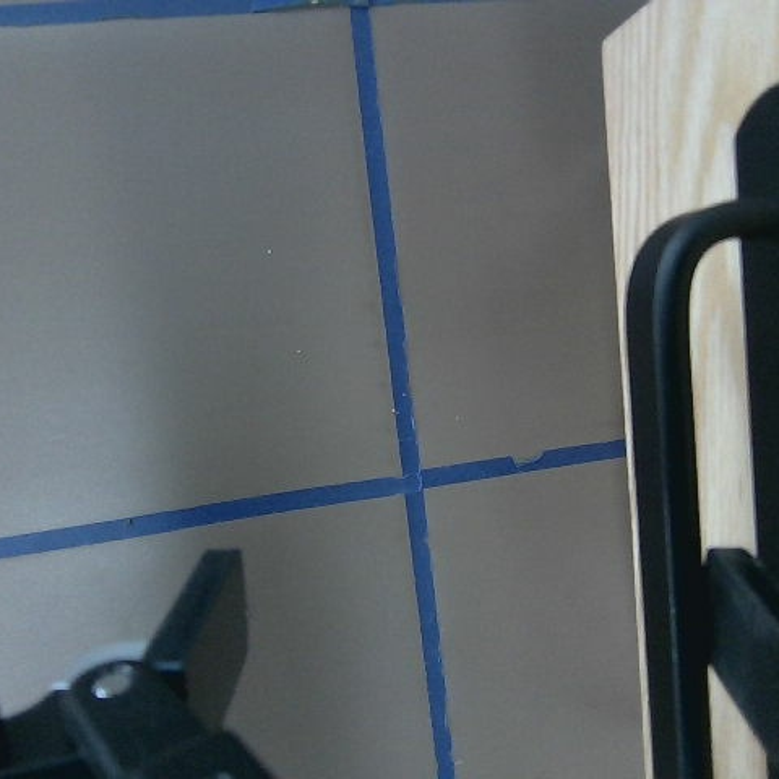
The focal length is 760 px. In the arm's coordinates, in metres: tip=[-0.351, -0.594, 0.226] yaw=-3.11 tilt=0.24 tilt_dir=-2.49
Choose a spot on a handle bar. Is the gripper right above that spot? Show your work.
Handle bar: pixel (662, 489)
Going straight down, the gripper lands at: (363, 436)
Gap right in the picture ≈ 0.031 m
Gap up in the picture ≈ 0.021 m (measured in the arm's xy plane; from this camera angle, the point appears below the landing spot)
Picture right, in the arm's axes = (cos(yaw), sin(yaw)) = (cos(-3.11), sin(-3.11)) = (-1.000, -0.032)
Picture up, in the arm's axes = (-sin(yaw), cos(yaw)) = (0.032, -1.000)
Move = gap right · picture right + gap up · picture up = 0.031 · (-1.000, -0.032) + 0.021 · (0.032, -1.000) = (-0.030, -0.022) m
Target = tip + move = (-0.351, -0.594) + (-0.030, -0.022) = (-0.381, -0.616) m
Distance to move = √((-0.030)² + (-0.022)²) = 0.037 m
Lined up (within 0.02 m)? 0.037 ≥ 0.02, so no
